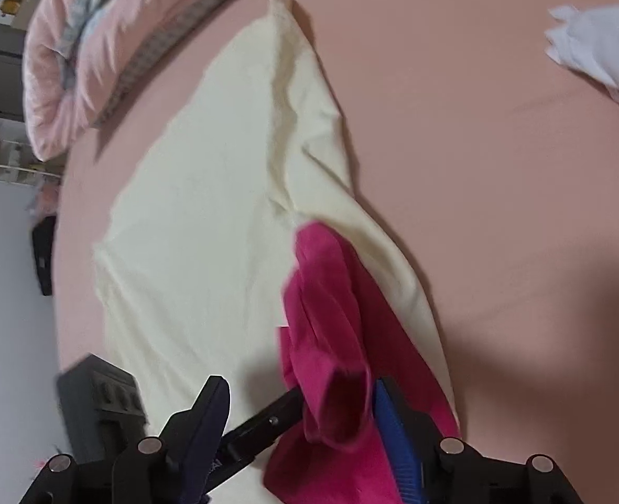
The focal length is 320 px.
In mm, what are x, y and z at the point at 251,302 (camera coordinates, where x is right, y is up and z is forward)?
(-51, -44, 280)

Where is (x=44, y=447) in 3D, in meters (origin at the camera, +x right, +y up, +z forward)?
(-1.594, -1.081, 1.165)

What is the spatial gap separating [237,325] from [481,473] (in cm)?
25.5

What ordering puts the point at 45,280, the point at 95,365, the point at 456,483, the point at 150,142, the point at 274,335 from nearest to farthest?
the point at 456,483 → the point at 95,365 → the point at 274,335 → the point at 150,142 → the point at 45,280

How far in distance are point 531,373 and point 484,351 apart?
3.4 cm

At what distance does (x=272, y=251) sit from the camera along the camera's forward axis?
275 millimetres

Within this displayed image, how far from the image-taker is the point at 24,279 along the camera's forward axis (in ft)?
5.024

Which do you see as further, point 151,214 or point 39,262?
point 39,262

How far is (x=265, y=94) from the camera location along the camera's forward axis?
1.023 feet

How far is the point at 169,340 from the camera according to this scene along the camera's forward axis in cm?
34.5

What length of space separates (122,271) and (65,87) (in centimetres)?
48.7

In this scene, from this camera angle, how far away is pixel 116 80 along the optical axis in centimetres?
53.0

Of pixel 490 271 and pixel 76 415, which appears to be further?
pixel 490 271

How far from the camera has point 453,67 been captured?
20.7 centimetres

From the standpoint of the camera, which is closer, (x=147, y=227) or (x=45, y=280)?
(x=147, y=227)

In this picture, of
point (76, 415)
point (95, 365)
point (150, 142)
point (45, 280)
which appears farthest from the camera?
point (45, 280)

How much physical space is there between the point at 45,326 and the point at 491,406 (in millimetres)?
2324

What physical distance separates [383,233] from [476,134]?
98 millimetres

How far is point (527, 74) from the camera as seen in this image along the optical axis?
6.72 inches

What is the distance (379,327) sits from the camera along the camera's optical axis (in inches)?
6.80

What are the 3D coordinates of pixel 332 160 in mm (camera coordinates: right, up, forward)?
(18, 72, 249)

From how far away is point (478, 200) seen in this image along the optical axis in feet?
0.610

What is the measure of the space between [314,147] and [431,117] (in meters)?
0.096
